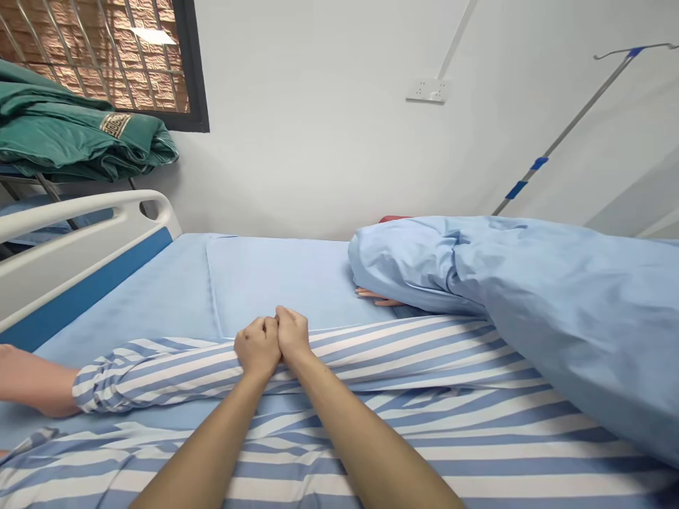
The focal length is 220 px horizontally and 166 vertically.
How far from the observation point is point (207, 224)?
1.095m

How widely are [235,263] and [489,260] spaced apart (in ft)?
2.065

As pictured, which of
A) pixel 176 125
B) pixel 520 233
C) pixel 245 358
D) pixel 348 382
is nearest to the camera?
pixel 245 358

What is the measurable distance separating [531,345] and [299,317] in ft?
1.047

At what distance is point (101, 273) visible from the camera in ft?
1.394

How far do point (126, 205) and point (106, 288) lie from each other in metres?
0.294

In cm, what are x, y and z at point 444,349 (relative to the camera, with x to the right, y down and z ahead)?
(17.0, 21.2, 42.1)

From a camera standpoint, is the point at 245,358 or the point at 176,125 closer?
the point at 245,358

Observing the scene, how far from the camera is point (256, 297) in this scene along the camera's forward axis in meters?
0.558

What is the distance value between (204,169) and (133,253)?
30.48 inches

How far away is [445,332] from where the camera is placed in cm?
45.0

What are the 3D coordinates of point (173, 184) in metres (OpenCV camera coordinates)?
(-0.890, -0.503, 1.015)

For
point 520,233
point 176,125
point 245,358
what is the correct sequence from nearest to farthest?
point 245,358 < point 520,233 < point 176,125

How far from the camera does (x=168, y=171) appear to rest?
986mm

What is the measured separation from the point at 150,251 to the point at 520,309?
0.906 m

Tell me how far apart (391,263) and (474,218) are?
0.824 feet

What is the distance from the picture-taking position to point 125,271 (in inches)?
19.98

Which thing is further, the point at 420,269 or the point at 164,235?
the point at 164,235

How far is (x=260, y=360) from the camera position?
28.7cm

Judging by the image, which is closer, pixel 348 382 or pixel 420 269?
pixel 348 382

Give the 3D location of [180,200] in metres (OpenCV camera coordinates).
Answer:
(-0.864, -0.395, 1.043)

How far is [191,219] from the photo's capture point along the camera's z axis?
108.5cm

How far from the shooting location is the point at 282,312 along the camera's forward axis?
0.356 meters
